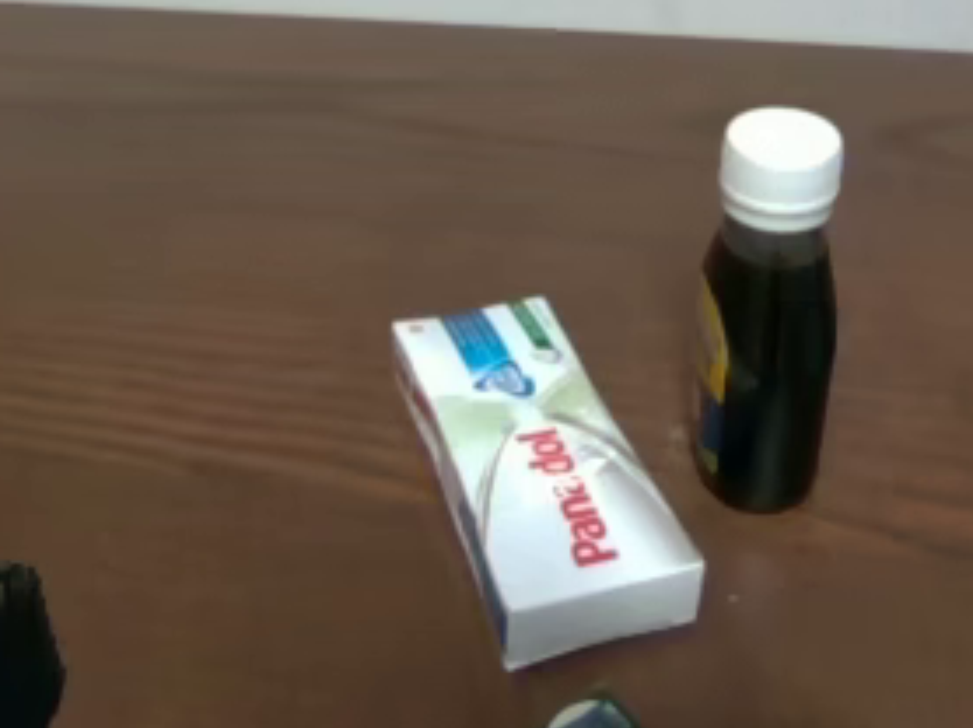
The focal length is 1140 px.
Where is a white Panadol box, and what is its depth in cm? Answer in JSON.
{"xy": [575, 544], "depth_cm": 27.6}
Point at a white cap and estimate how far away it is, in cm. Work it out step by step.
Position in the image: (785, 145)
Opposite edges: (782, 110), (782, 229)
Apparent span = 229 − 110 = 119 px
True span ≈ 3.0 cm
Distance = focal length × true span ÷ apparent span = 1140 × 3.0 ÷ 119 = 28.7 cm
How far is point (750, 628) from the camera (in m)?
0.29
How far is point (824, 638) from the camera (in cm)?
28.7
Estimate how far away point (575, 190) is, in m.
0.48
